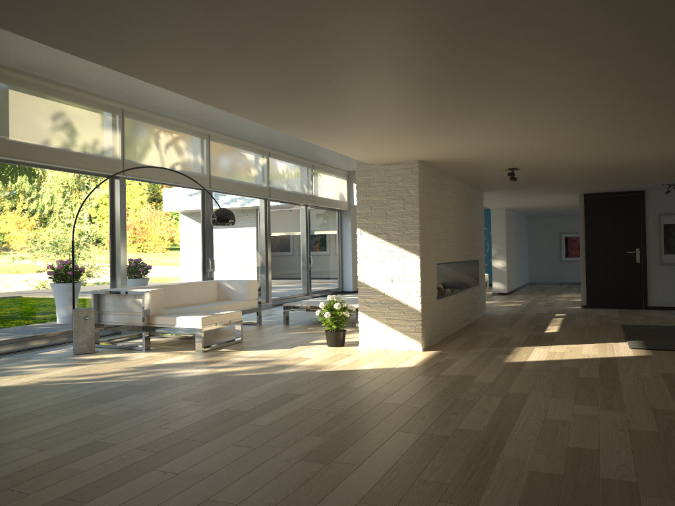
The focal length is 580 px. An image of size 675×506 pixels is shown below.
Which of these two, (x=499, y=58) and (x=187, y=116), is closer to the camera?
(x=499, y=58)

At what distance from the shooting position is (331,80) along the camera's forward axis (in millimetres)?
3149

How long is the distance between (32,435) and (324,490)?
6.28 ft

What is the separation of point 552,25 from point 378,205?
12.4 ft

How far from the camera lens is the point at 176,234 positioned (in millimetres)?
8728

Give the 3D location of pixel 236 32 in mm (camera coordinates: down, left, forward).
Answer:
(-894, 425, 2453)

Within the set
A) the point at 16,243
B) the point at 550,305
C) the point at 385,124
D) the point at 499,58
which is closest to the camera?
the point at 499,58

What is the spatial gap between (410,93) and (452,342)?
375 cm

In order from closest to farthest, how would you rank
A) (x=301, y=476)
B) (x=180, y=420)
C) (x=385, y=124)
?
(x=301, y=476)
(x=180, y=420)
(x=385, y=124)

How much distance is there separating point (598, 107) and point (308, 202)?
29.6 ft

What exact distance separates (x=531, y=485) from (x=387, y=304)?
11.8 ft

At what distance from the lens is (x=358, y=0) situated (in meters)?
2.16

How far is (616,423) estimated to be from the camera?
3.40 meters

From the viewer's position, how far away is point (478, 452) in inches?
116

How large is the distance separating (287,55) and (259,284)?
19.6 ft

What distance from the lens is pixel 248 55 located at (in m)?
2.73

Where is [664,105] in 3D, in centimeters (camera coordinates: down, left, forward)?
(-92, -216, 386)

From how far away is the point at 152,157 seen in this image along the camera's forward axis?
26.9ft

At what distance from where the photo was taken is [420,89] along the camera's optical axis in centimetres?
336

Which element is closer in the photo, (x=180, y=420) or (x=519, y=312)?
(x=180, y=420)

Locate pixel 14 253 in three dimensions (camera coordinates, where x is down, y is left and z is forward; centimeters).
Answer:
(9, 353, 640)

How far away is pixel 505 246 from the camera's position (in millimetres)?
13104

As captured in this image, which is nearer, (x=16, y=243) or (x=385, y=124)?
(x=385, y=124)
